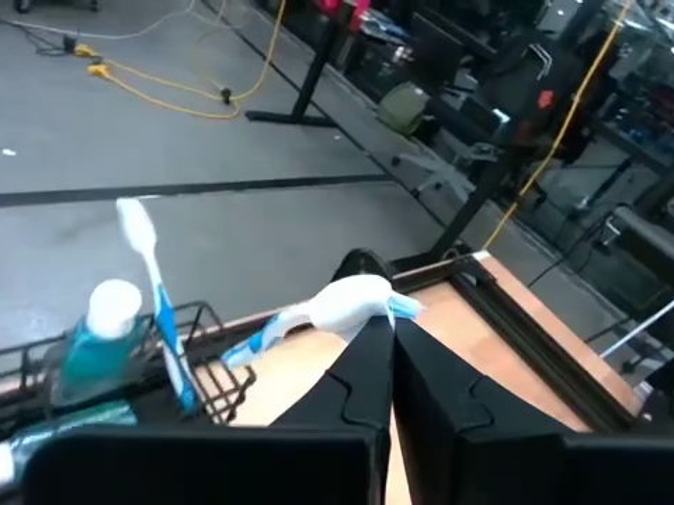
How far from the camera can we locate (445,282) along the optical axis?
2.234 ft

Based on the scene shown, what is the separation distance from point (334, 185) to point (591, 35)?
201.0cm

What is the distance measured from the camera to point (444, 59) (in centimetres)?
207.2

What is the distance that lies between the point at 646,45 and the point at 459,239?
180.5cm

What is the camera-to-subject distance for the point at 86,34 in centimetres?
271.3

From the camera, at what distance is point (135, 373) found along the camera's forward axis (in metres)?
0.293

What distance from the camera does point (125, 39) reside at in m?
2.888

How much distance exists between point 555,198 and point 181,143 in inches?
115.86

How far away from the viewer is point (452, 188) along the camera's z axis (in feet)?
10.439

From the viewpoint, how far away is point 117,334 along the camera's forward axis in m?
0.232

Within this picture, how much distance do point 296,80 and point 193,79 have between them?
1.020 meters

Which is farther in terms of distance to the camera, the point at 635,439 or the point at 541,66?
the point at 541,66

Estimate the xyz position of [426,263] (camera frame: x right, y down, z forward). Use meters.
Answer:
(0.466, 0.055, 2.367)

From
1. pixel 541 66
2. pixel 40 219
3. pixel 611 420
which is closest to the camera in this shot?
pixel 611 420

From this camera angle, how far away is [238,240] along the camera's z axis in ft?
6.260

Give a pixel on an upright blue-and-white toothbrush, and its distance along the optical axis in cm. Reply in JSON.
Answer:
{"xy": [166, 326], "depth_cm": 29.1}

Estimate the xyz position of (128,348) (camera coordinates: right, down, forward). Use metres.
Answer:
(-0.117, 0.054, 0.255)

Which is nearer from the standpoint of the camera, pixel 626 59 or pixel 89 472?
pixel 89 472

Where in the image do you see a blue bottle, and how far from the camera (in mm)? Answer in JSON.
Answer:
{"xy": [98, 338], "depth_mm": 231}
